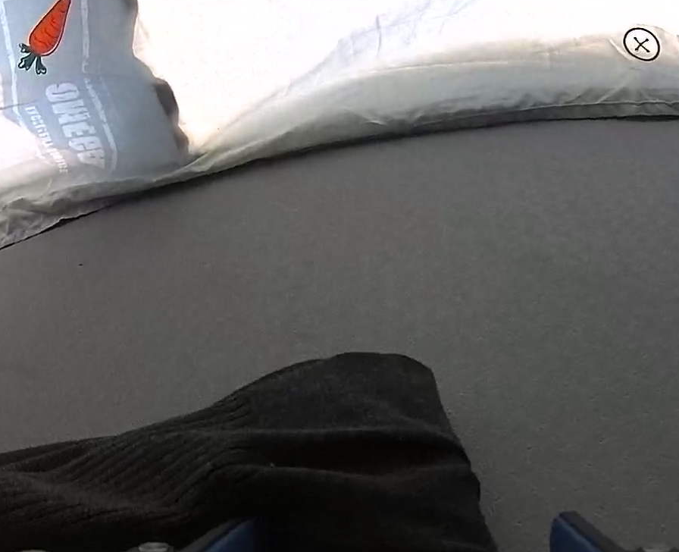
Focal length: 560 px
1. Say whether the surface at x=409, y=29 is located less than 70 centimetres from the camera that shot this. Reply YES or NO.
YES.
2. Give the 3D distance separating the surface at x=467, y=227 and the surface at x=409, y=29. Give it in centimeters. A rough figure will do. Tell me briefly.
About 16 centimetres apart.
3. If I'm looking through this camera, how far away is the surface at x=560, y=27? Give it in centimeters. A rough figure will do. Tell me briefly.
Approximately 36 centimetres.
